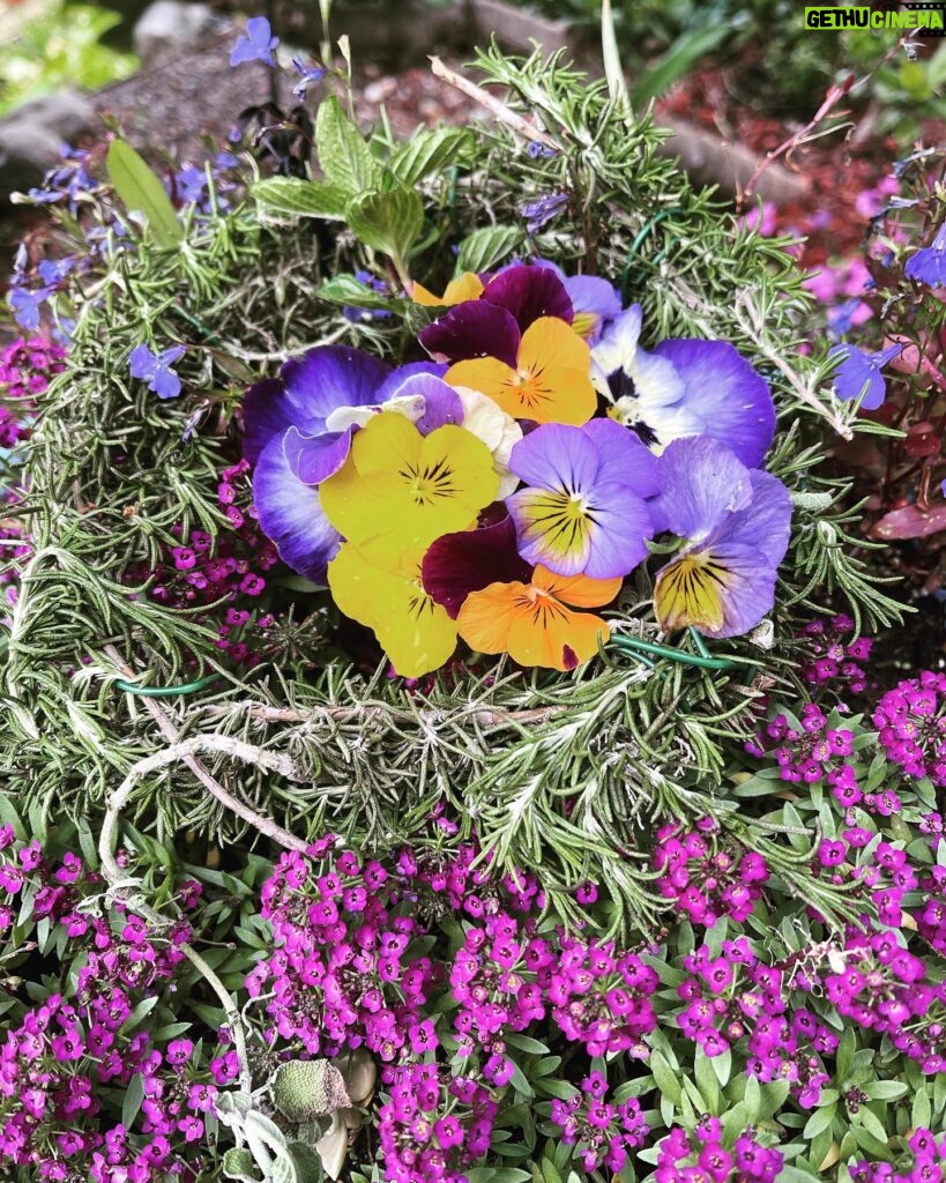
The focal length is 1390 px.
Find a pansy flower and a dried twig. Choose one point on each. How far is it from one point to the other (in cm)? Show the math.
Pansy flower: pixel (307, 445), depth: about 34.5 cm
Dried twig: pixel (205, 773), depth: about 33.1 cm
Difference in the image plane: about 8.3 cm
Depth difference = 34.5 - 33.1 = 1.4 cm
Distance = sqrt(difference in the image plane^2 + depth difference^2) = sqrt(8.3^2 + 1.4^2) = 8.4 cm
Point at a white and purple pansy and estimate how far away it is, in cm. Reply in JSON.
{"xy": [716, 537], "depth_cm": 32.6}
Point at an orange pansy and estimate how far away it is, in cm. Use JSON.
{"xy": [538, 619], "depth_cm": 33.6}
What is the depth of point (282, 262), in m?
0.41
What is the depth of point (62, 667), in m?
0.36
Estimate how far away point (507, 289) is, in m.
0.36
